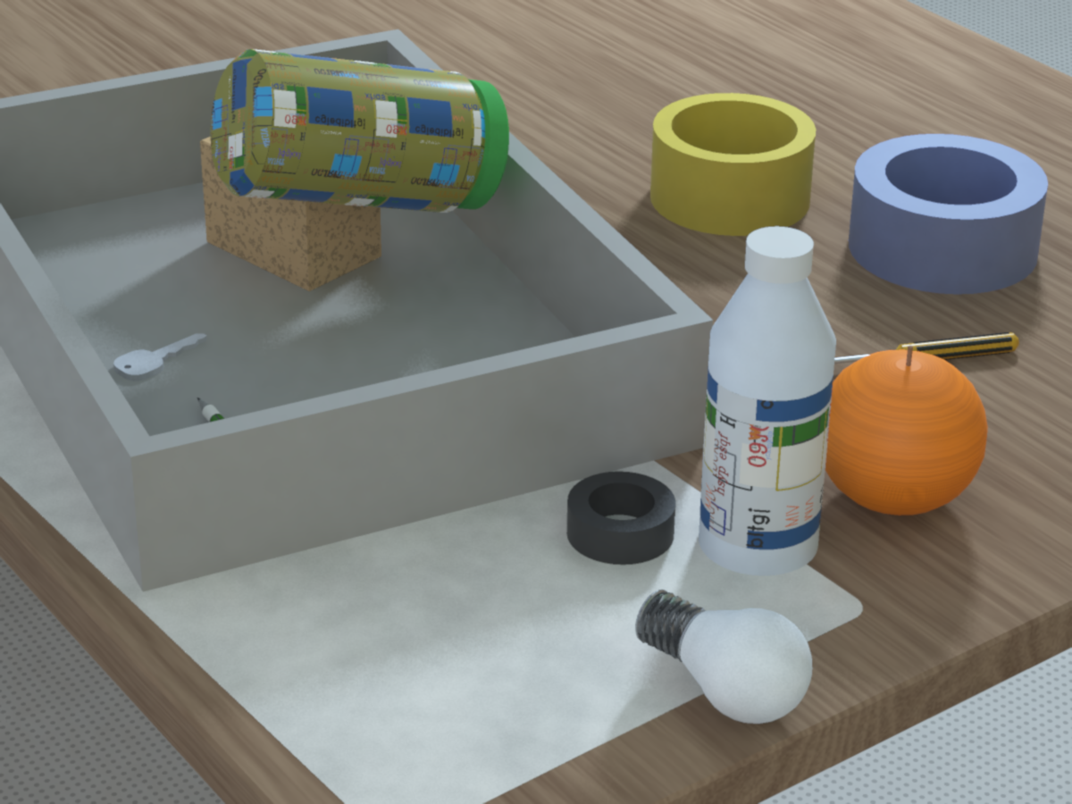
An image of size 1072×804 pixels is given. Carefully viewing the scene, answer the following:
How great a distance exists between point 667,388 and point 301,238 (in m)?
0.26

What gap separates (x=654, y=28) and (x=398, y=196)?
44.9 centimetres

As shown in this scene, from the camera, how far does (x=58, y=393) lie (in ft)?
3.98

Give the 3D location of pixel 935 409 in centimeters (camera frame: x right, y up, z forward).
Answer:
(18.9, -0.4, 115.6)

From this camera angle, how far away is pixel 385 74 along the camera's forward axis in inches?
51.55

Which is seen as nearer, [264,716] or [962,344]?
[264,716]

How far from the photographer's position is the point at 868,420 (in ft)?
3.80

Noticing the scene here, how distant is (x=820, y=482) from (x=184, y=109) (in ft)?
1.69

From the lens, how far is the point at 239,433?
1.12m

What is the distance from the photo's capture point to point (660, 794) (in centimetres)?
102.1

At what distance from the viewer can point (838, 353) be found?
4.374ft

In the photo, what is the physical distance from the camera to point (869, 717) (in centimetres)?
108.1

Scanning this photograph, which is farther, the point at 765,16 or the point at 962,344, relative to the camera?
the point at 765,16

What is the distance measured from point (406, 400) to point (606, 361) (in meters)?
0.11

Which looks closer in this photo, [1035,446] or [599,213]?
[1035,446]

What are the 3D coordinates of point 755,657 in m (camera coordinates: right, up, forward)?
(0.093, -0.108, 1.032)

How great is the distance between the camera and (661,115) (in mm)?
1477
